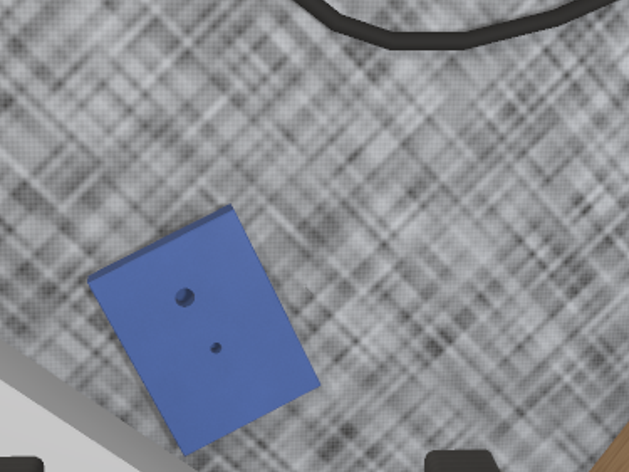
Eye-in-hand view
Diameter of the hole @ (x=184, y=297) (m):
0.007
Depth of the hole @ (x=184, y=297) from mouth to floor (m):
0.007
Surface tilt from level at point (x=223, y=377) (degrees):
0
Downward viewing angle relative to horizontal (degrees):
69
